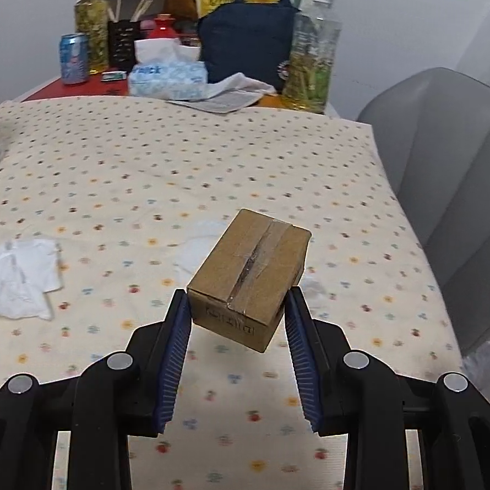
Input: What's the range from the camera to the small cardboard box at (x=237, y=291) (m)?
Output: 0.112 meters
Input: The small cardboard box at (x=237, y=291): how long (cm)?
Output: 4.9 centimeters
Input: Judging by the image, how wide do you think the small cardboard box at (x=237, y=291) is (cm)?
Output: 3.1 centimeters
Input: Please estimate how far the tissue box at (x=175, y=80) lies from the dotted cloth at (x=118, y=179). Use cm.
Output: 27.4 centimeters
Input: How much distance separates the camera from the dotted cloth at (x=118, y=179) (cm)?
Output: 35.5 centimeters
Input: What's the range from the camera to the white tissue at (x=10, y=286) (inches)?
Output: 8.1 inches
